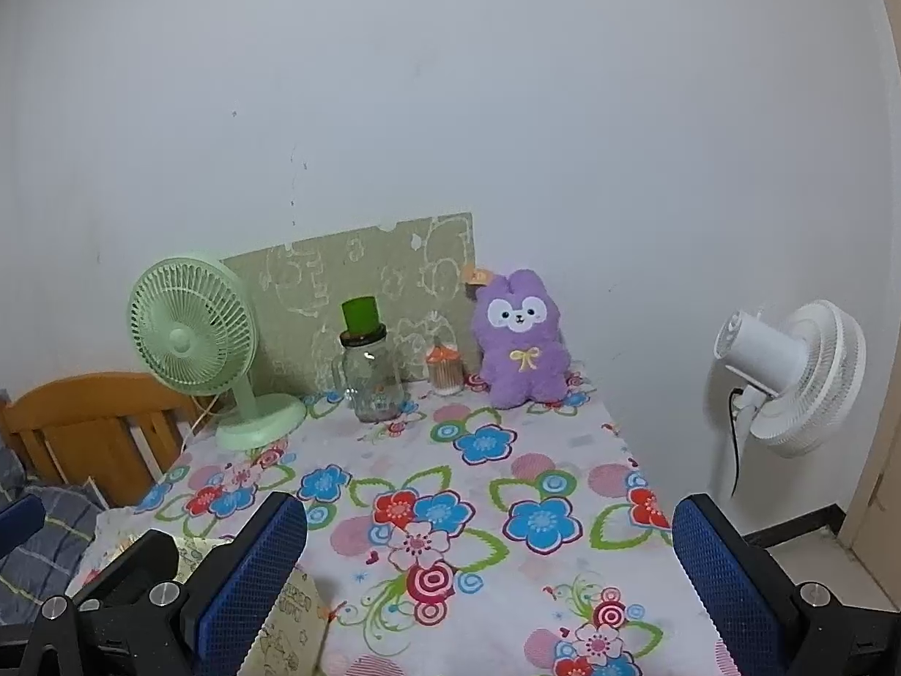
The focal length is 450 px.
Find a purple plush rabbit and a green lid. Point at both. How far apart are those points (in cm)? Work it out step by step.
Purple plush rabbit: at (513, 326), depth ≈ 67.4 cm
Green lid: at (359, 313), depth ≈ 63.1 cm
Difference in the image plane ≈ 22.5 cm
Depth difference = 67.4 - 63.1 = 4.3 cm
Total distance = √(difference in the image plane² + depth difference²) = √(22.5² + 4.3²) = 22.9 cm
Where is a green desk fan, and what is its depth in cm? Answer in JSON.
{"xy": [192, 322], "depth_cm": 51.5}
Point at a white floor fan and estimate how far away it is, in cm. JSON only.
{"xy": [803, 368], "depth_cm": 61.8}
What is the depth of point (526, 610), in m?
0.346
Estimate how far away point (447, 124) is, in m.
0.645
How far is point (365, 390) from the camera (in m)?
0.664
